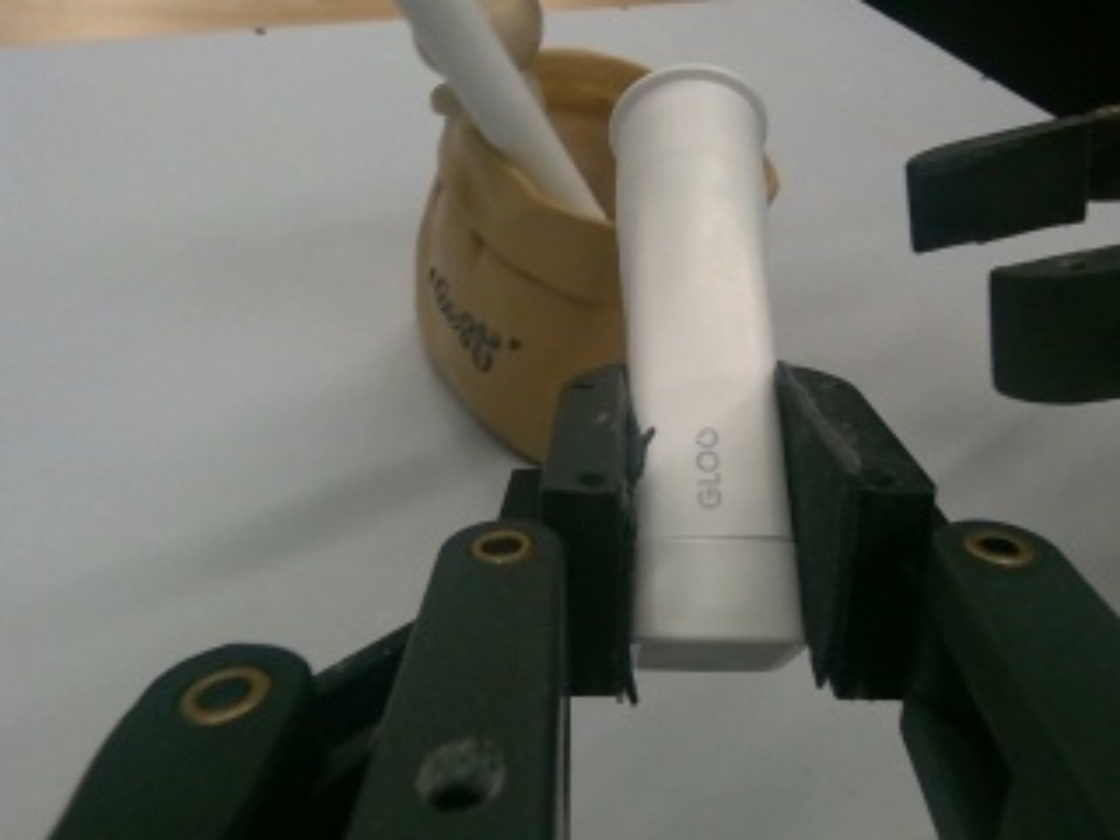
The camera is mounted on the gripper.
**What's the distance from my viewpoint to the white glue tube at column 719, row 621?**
about 8.0cm

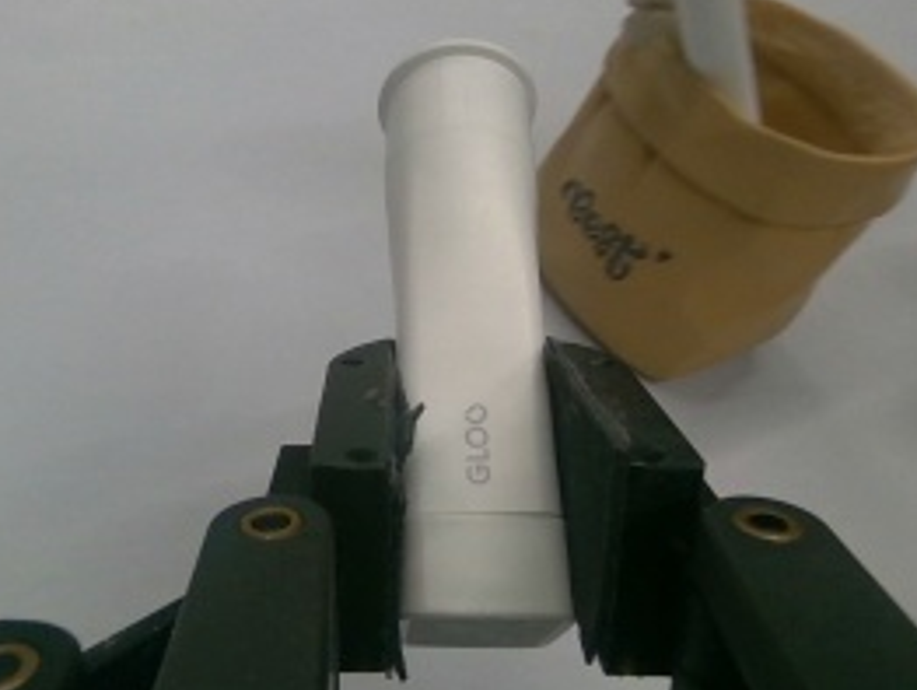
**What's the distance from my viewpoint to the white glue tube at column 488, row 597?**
about 8.0cm

